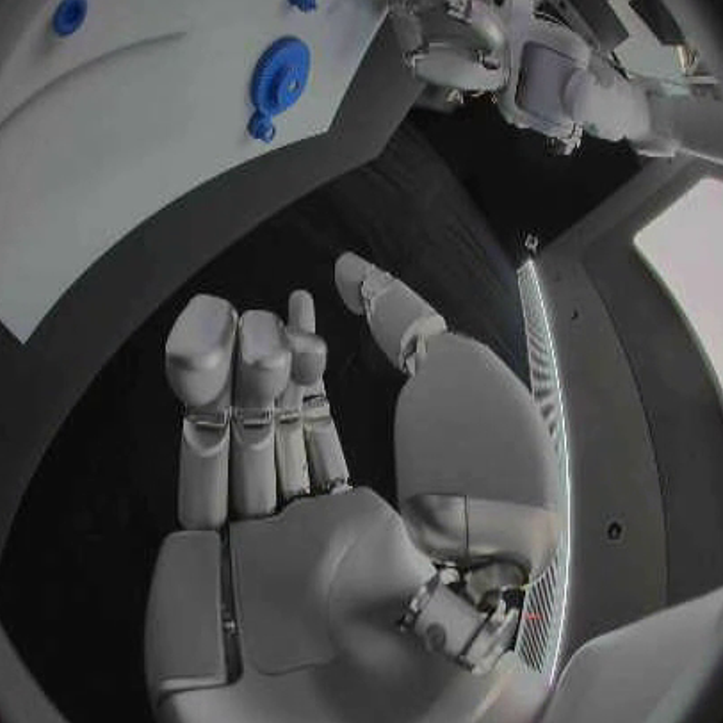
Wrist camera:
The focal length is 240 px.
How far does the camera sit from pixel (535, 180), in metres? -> Pixel (535, 180) sits about 1.887m away.
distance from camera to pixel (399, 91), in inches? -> Somewhere near 15.7in.
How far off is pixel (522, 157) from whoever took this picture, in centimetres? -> Roughly 180.1cm from the viewpoint.
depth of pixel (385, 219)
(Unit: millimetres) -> Estimated at 1027mm.
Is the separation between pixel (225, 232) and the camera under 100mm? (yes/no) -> No
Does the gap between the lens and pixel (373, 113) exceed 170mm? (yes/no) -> Yes
